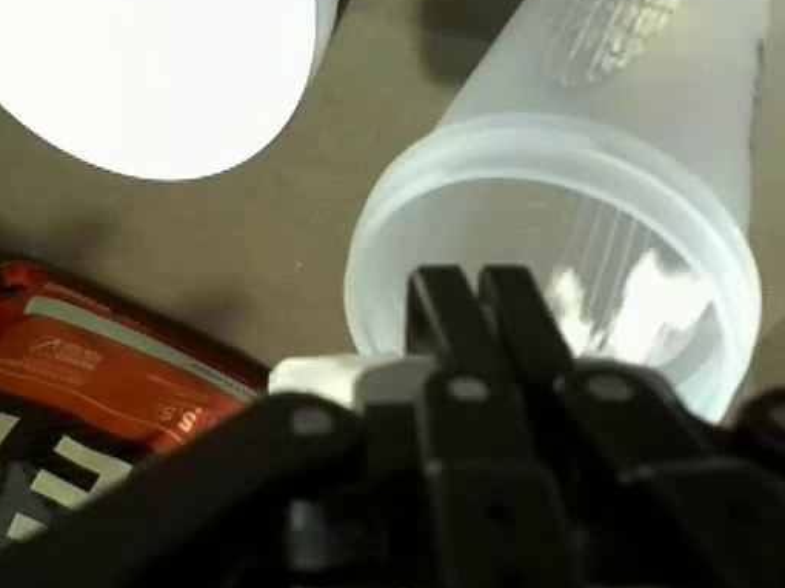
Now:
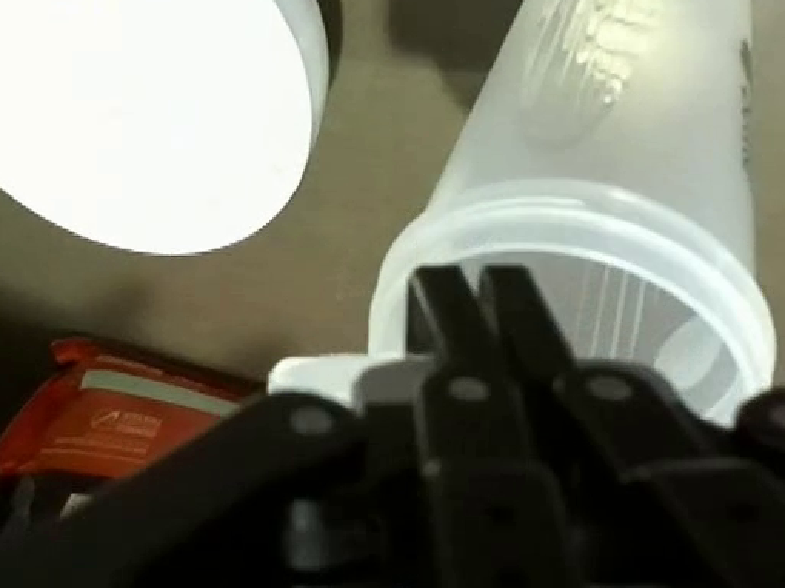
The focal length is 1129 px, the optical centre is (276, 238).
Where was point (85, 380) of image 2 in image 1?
[30, 306]
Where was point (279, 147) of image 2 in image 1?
[274, 79]
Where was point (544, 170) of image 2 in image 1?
[556, 108]
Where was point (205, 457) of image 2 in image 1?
on the gripper
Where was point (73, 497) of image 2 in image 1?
[0, 418]
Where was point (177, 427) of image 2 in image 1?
[118, 365]
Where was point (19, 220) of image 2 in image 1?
out of view
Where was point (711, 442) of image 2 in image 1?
on the gripper
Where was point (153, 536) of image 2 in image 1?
on the gripper
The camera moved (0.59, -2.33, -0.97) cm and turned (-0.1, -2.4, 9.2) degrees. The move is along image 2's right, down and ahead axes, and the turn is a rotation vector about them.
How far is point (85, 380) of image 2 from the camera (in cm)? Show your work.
Same point in image 1: (30, 306)
Lens distortion: small
Without the rotation = (30, 306) rotated by (0.1, 2.4, -9.2) degrees = (93, 338)
Shift in y = 338 - 380 = -42 px
Pixels from centre = 338 - 238 = 100 px
Depth = (focal length * move down - pixels from centre * move ahead) / shift = (1129 * (-2.33) - 100 * (-0.97)) / (-42) = (-2630.57 - (-97)) / (-42) = -2533.57 / (-42) = 60.3 cm
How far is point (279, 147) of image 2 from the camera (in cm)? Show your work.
Same point in image 1: (274, 79)
Lens distortion: small
Without the rotation = (274, 79) rotated by (0.1, 2.4, -9.2) degrees = (296, 76)
Shift in y = 76 - 147 = -71 px
Pixels from centre = 76 - 238 = -162 px
Depth = (focal length * move down - pixels from centre * move ahead) / shift = (1129 * (-2.33) - (-162) * (-0.97)) / (-71) = (-2630.57 - 157.14) / (-71) = -2787.71 / (-71) = 39.3 cm
